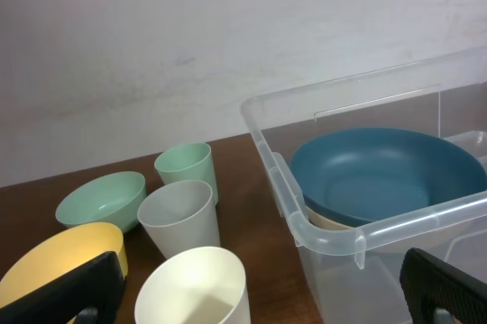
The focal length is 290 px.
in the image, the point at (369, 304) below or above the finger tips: below
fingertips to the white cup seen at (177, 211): 25.7 centimeters
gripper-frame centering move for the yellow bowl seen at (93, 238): left: 20.1 centimeters, down: 15.8 centimeters
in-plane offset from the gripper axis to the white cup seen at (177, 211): left: 10.0 centimeters, down: 12.3 centimeters
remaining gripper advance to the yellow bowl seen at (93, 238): 19.5 centimeters
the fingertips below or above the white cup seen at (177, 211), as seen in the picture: below
